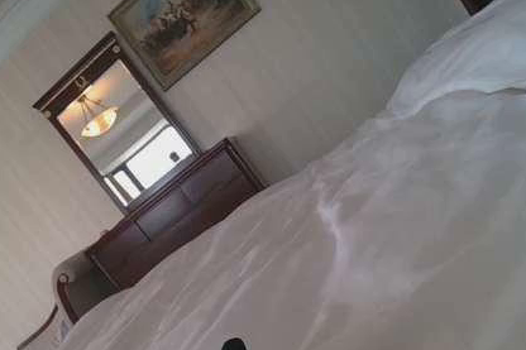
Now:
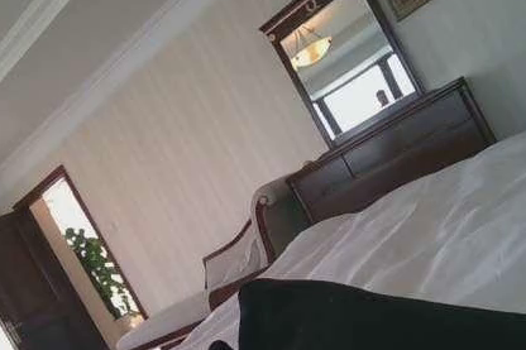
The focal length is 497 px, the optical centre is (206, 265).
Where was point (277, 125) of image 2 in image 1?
[70, 198]
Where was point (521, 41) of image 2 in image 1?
[269, 103]
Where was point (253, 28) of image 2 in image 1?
[27, 106]
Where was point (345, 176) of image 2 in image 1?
[142, 240]
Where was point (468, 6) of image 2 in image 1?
[221, 76]
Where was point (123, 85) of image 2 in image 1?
out of view
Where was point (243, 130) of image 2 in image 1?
[36, 207]
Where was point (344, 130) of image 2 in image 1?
[134, 197]
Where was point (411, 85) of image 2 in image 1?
[188, 148]
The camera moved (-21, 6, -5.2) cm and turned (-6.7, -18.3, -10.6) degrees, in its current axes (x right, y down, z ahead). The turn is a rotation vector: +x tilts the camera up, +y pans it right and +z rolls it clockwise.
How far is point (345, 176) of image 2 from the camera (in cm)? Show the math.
Same point in image 1: (142, 240)
Lens distortion: small
With the camera's turn undone = (142, 240) rotated by (6.7, 18.3, 10.6) degrees = (313, 184)
Shift in x = 313 - 345 = -32 px
Pixels from centre = 313 - 206 = 107 px
Depth = (focal length × move right - pixels from centre × move ahead) / shift = (497 × (-21) - 107 × (-5.2)) / (-32) = (-10437 - (-556.4)) / (-32) = -9880.6 / (-32) = 308.8 cm
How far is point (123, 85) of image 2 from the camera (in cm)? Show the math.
Same point in image 1: out of view, so can't triangulate
Estimated depth ≈ 413.6 cm
